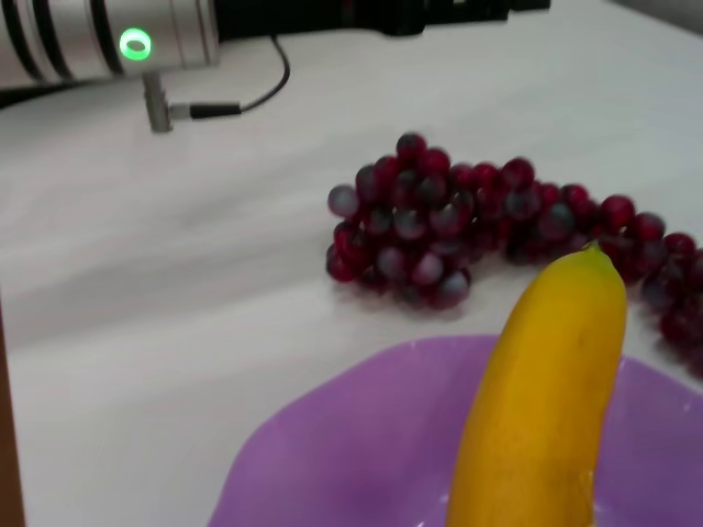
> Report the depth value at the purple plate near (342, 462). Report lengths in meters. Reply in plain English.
The purple plate near (342, 462) has a depth from the camera of 0.276 m.
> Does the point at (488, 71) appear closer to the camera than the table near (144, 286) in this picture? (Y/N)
N
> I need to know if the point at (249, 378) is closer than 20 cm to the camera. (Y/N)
N
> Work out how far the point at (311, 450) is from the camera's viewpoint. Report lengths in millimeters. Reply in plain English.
From the lens, the point at (311, 450) is about 272 mm away.
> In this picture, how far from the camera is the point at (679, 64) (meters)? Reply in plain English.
The distance from the camera to the point at (679, 64) is 0.592 m.
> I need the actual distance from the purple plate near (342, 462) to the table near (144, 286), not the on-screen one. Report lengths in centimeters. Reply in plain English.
As the crow flies, the purple plate near (342, 462) to the table near (144, 286) is 20.7 cm.
